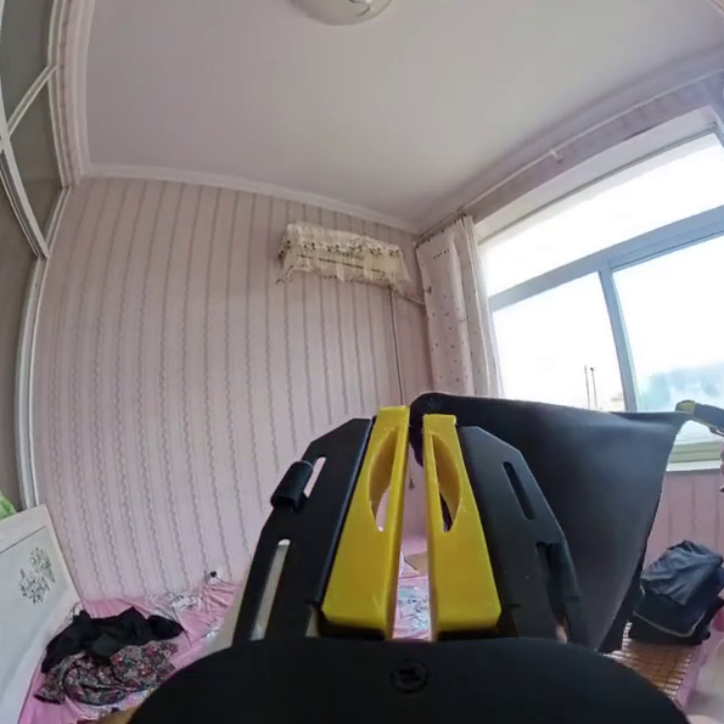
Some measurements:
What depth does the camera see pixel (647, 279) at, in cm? I'd estimate 164.9 centimetres.
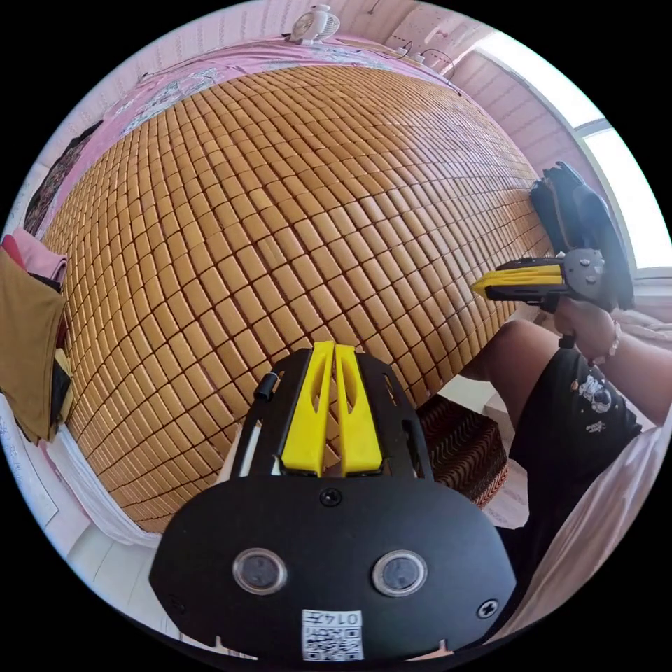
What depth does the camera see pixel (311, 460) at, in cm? I'd estimate 6.1 centimetres.
